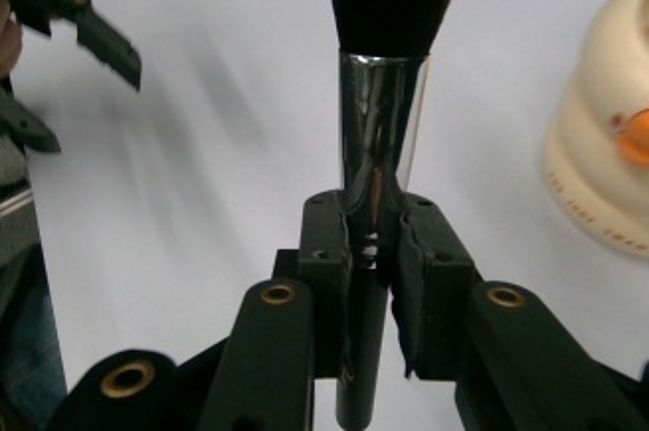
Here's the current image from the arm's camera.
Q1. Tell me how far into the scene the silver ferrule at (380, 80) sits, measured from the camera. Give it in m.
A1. Somewhere near 0.076 metres.

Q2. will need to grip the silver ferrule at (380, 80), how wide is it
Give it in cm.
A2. Close to 1.4 centimetres.

